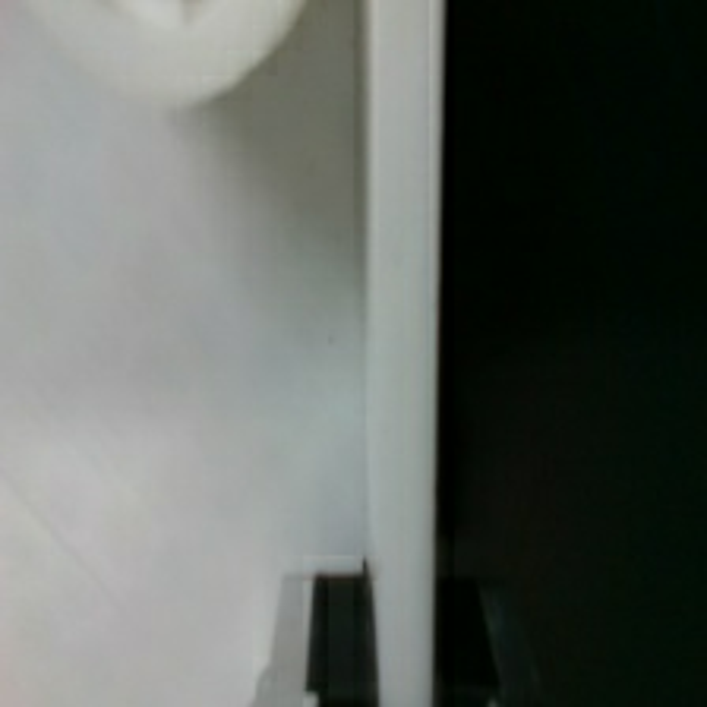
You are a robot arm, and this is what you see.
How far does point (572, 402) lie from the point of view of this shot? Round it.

7 cm

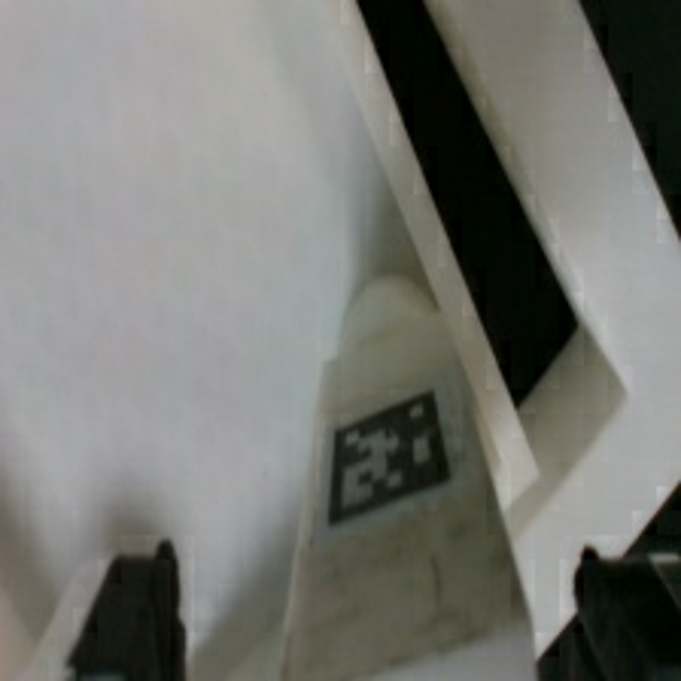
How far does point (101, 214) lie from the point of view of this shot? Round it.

14 cm

